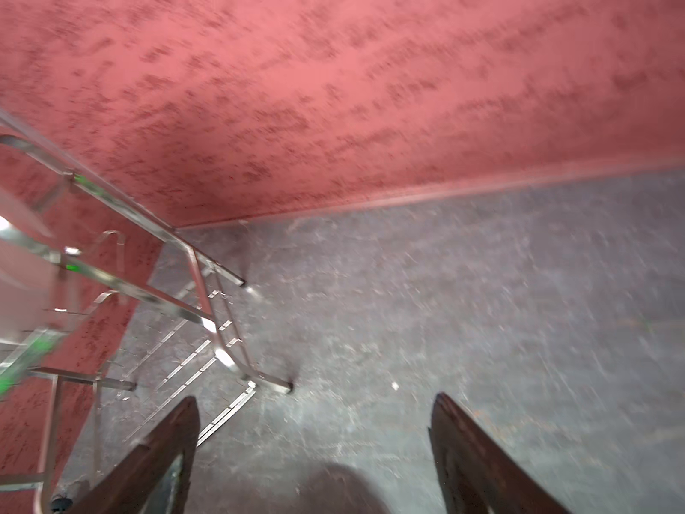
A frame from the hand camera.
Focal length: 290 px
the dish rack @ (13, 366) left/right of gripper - left
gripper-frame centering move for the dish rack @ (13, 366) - left: 21.3 centimeters; down: 7.8 centimeters
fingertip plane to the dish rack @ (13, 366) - 9.2 centimeters
